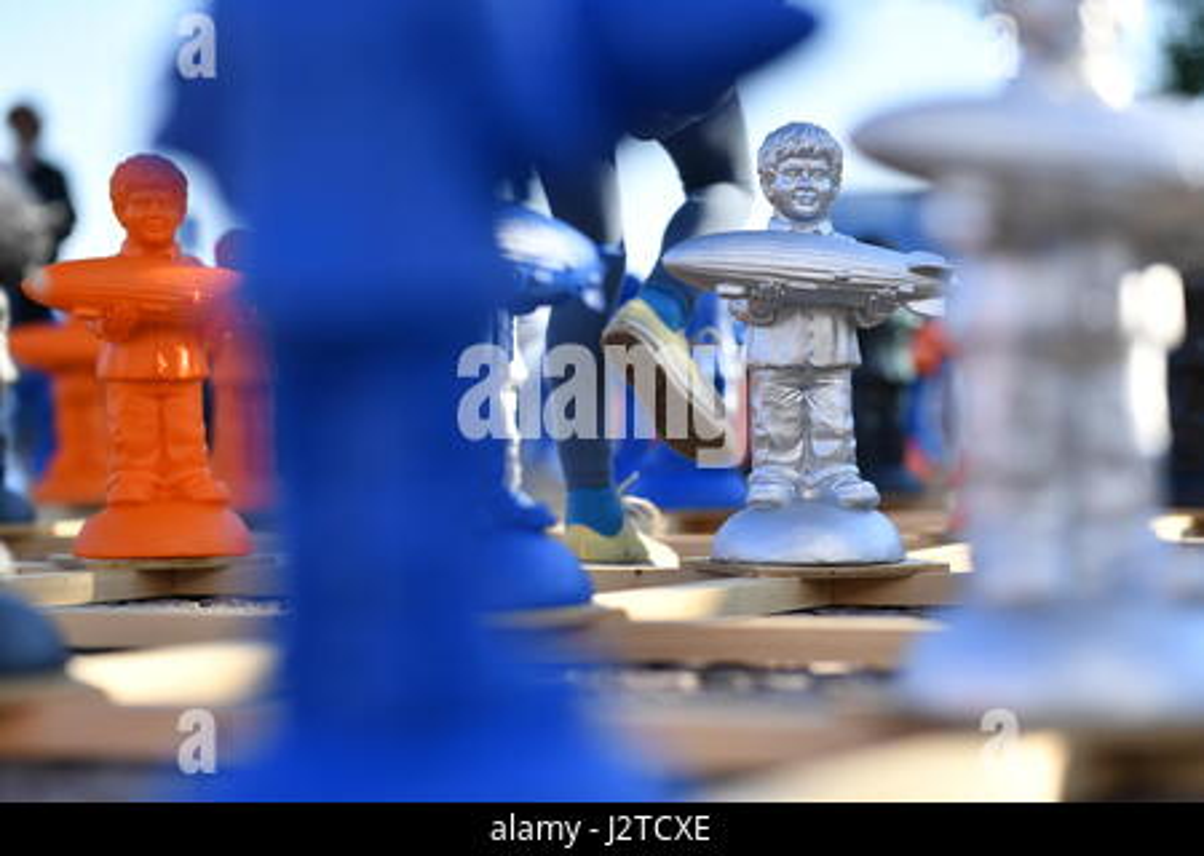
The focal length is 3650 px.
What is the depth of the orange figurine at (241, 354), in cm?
451.3
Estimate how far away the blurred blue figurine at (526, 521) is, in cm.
306.2
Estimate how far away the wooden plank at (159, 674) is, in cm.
285.6
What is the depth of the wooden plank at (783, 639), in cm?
305.1
